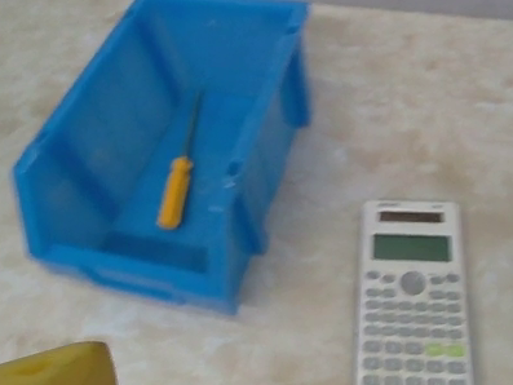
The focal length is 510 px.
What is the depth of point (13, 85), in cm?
54.8
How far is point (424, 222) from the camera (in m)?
0.402
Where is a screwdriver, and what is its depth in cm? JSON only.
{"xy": [178, 180], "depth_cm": 43.3}
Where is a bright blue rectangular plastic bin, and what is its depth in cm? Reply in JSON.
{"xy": [89, 177], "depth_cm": 39.4}
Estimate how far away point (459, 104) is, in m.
0.490
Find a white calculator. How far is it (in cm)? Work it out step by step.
Position in the image: (414, 367)
Edge pixels: (358, 315), (467, 315)
Apparent span = 467 - 358 = 109 px
Actual span ≈ 7.6 cm
Distance = focal length × actual span / apparent span = 510 × 7.6 / 109 = 35.6 cm
